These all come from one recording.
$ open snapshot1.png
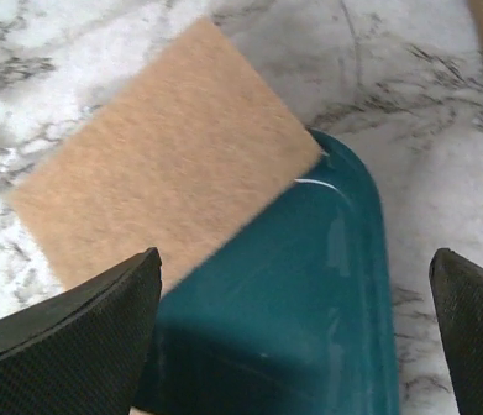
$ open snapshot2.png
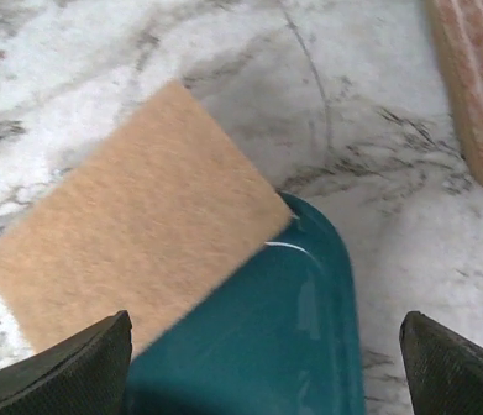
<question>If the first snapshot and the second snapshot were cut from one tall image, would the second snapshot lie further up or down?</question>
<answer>up</answer>
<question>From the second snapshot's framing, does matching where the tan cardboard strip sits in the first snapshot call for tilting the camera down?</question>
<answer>yes</answer>
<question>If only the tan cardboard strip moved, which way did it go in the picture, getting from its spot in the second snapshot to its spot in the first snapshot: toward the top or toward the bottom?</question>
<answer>toward the top</answer>
